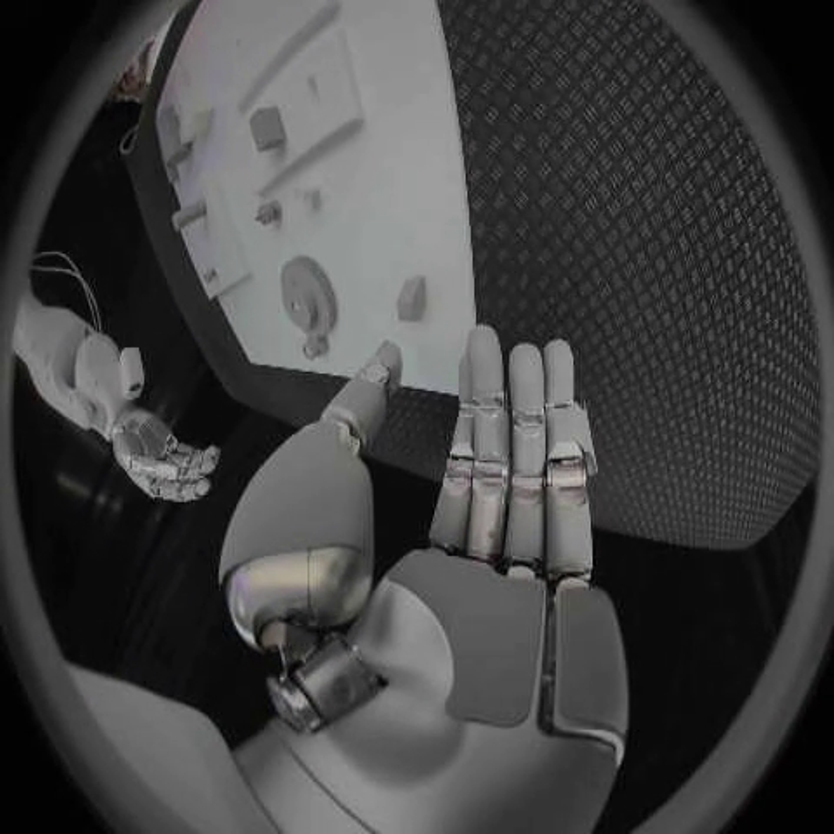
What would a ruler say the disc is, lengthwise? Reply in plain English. It measures roughly 7.4 cm.
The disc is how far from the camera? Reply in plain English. Around 17.3 cm.
